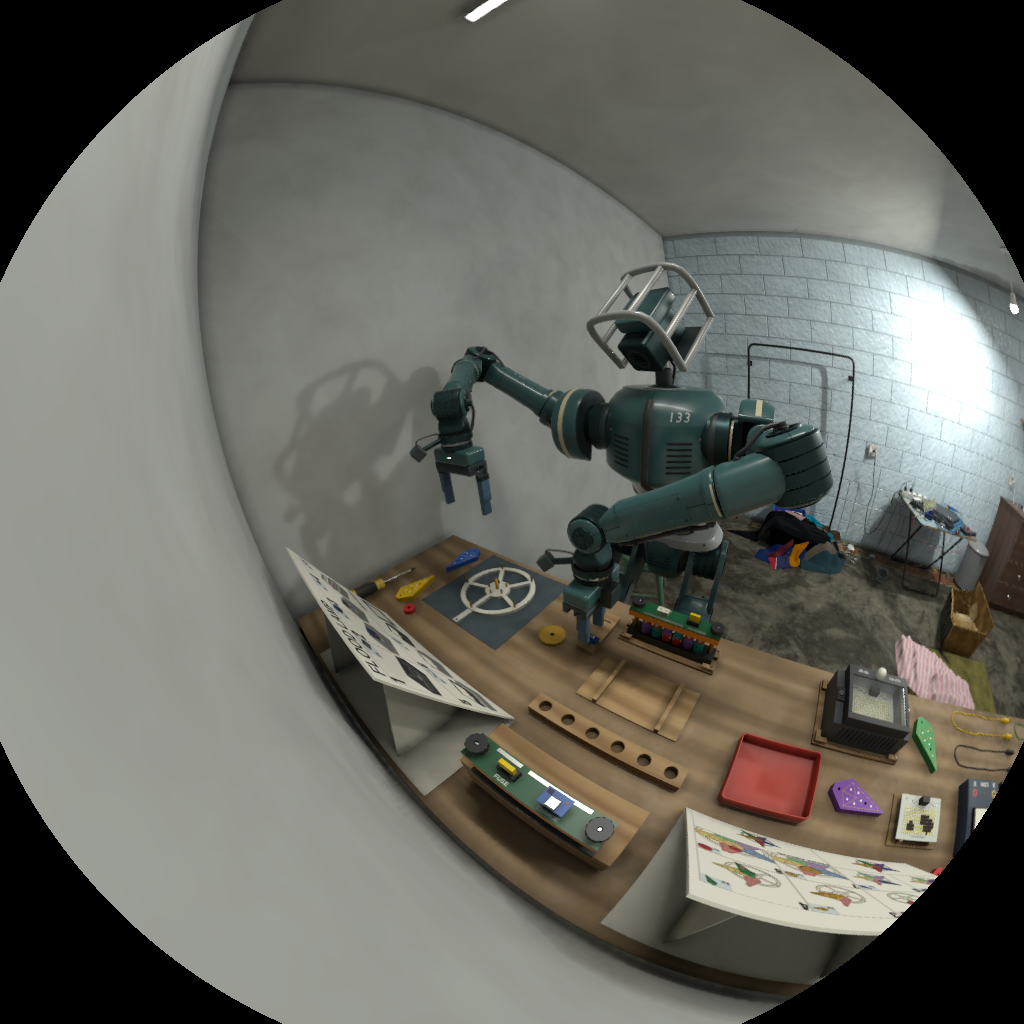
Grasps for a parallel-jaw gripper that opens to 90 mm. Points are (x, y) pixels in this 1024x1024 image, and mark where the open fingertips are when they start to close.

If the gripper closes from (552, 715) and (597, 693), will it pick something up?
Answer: No

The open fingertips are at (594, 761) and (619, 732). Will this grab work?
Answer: Yes

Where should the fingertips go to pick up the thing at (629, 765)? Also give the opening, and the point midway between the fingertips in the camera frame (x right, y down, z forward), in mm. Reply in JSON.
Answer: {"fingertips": [[576, 756], [625, 730]], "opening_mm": 86, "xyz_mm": [134, 344, 409]}

